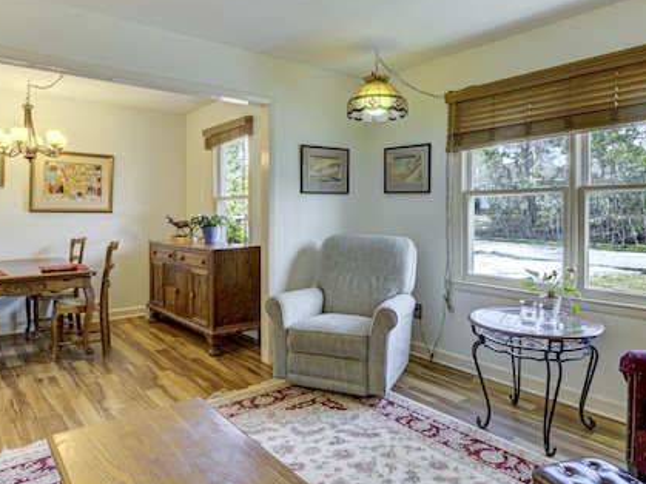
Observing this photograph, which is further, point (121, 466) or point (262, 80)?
point (262, 80)

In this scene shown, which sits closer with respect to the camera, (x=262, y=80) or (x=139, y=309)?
(x=262, y=80)

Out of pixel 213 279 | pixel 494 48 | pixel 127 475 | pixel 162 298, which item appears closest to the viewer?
pixel 127 475

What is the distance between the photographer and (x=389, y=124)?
3.97 m

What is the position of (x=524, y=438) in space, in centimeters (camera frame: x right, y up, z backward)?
(110, -106, -241)

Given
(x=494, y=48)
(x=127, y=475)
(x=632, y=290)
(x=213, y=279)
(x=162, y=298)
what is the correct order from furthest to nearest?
1. (x=162, y=298)
2. (x=213, y=279)
3. (x=494, y=48)
4. (x=632, y=290)
5. (x=127, y=475)

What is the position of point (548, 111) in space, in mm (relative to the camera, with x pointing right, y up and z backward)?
(1461, 845, -2851)

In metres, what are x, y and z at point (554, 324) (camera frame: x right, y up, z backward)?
(1.22, -0.43, -2.33)

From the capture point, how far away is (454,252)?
3503 millimetres

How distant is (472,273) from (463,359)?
2.19 feet

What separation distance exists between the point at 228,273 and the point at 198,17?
207 centimetres

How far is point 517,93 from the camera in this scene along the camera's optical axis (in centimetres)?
302

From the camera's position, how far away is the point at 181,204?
225 inches

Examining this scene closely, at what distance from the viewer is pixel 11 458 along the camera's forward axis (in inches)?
91.3

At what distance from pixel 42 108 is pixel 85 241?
4.64 ft

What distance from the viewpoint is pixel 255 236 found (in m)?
4.33

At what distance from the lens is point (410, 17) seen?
279cm

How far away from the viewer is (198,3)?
268 cm

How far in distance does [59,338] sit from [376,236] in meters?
2.98

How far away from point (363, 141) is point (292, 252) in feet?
4.07

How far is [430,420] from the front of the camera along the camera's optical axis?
2625 millimetres

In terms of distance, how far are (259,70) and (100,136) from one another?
2528 millimetres

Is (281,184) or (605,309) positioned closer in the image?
(605,309)
